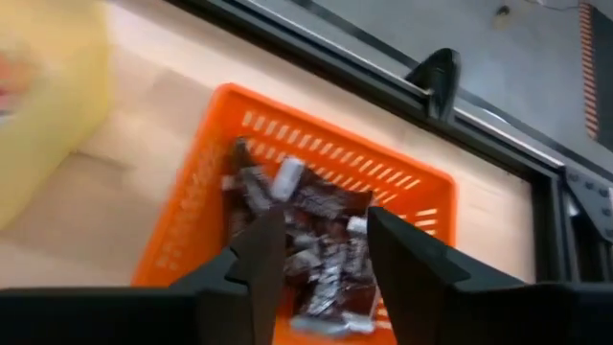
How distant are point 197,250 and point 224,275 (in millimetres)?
130

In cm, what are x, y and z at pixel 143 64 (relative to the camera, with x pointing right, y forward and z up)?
(-11.0, 21.0, 7.2)

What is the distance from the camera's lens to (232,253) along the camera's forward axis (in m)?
0.07

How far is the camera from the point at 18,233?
0.518ft

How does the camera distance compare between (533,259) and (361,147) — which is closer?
(361,147)

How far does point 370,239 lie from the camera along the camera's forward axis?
0.10m

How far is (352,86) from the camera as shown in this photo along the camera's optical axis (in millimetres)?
258

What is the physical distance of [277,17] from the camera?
242mm

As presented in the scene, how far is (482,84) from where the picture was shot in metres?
1.72

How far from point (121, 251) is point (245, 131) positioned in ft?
0.31

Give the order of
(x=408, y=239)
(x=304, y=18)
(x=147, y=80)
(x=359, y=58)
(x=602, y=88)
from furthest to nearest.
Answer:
1. (x=602, y=88)
2. (x=304, y=18)
3. (x=359, y=58)
4. (x=147, y=80)
5. (x=408, y=239)

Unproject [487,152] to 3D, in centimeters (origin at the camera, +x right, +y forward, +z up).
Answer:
(16.5, 28.0, 1.6)

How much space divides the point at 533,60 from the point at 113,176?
2.50 m

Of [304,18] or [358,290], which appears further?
[304,18]

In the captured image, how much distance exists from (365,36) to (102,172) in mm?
1588

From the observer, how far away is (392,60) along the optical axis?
155.9cm

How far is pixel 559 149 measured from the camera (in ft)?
5.71
